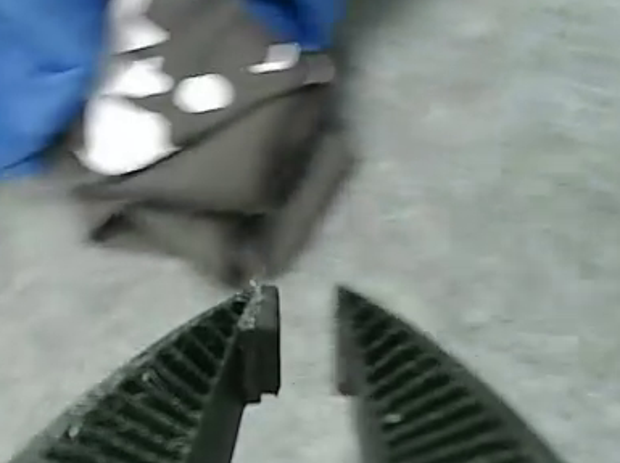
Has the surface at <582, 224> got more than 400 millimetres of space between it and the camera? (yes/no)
No
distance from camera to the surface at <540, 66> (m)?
0.228 metres
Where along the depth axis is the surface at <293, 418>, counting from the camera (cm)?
24.9 centimetres
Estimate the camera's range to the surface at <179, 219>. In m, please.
0.228 metres
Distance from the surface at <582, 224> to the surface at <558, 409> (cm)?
6.0 centimetres
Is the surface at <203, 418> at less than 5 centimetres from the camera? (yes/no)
No
